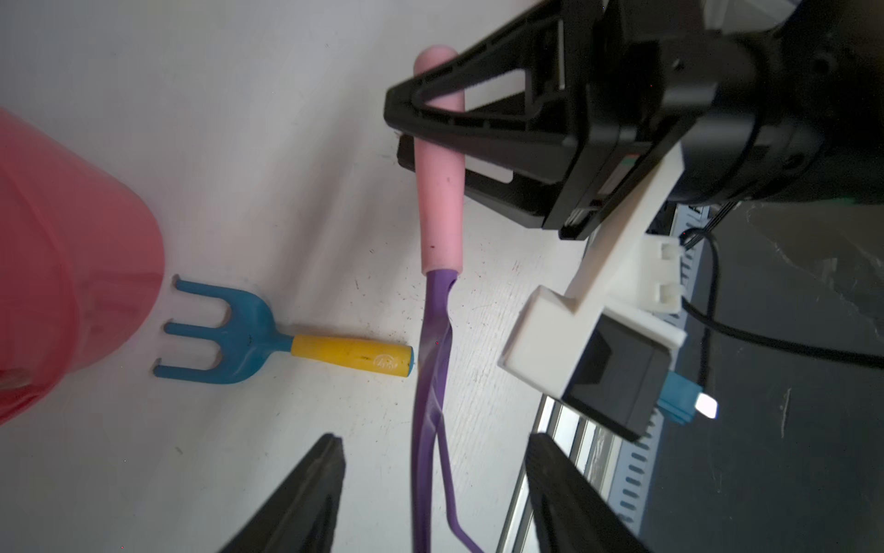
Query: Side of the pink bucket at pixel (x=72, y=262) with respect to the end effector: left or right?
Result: Left
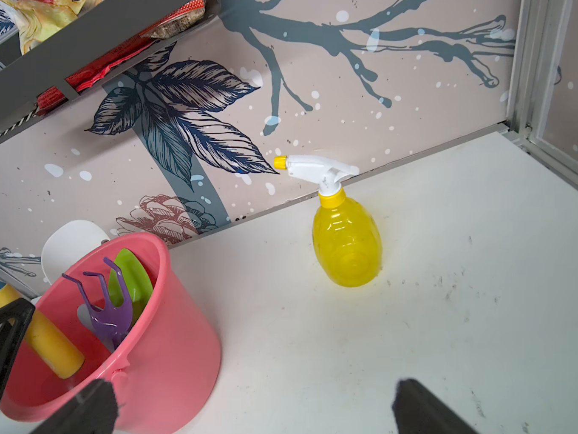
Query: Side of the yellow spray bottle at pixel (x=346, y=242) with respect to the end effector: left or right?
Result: Right
